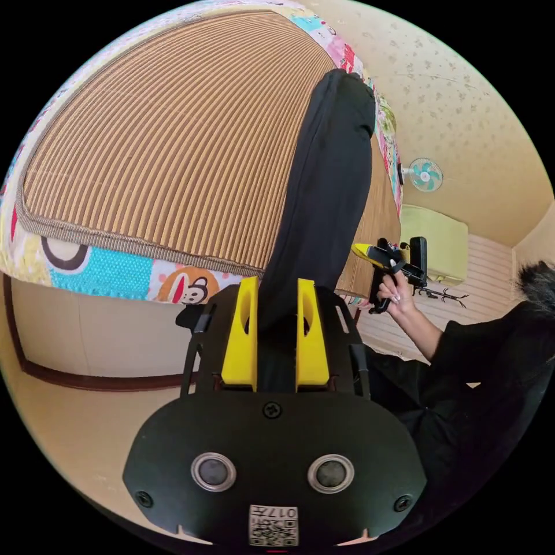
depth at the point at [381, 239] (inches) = 30
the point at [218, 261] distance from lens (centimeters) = 25
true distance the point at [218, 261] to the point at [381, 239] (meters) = 0.84
